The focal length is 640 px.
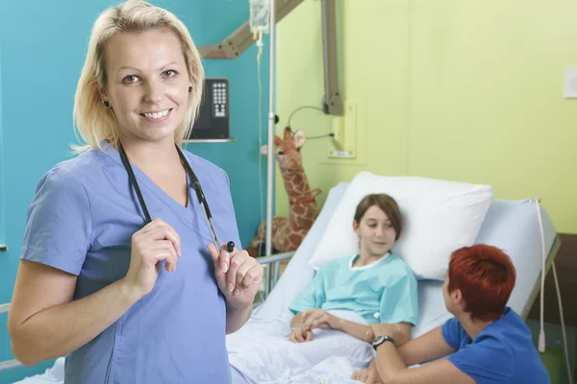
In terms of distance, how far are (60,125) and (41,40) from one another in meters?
0.35

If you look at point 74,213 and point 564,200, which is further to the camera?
point 564,200

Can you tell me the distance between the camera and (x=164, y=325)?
94 centimetres

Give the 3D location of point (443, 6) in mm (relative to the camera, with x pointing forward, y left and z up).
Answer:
(2980, -718, 861)

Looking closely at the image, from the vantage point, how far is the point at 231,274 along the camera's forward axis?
101 cm

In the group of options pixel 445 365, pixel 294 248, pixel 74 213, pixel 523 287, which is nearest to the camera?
pixel 74 213

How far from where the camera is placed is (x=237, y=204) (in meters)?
3.61

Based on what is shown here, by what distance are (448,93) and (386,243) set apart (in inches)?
39.0

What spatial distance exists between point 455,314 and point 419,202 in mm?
666

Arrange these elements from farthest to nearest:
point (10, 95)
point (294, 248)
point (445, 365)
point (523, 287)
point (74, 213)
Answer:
point (294, 248)
point (10, 95)
point (523, 287)
point (445, 365)
point (74, 213)

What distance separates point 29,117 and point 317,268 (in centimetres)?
133

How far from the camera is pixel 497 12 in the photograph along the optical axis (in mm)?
2807

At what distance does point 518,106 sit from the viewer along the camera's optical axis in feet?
9.11

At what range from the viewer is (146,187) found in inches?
39.2

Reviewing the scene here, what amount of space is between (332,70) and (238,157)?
0.72 metres

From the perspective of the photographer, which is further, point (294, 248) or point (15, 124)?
point (294, 248)

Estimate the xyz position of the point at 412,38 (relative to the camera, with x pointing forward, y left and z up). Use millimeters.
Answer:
(3109, -596, 740)

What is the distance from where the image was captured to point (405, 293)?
2.24 metres

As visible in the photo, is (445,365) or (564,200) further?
(564,200)

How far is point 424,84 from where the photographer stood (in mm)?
3070

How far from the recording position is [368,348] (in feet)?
6.96

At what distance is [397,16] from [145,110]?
7.97ft

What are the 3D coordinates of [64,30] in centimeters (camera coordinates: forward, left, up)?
(272, 95, 69)
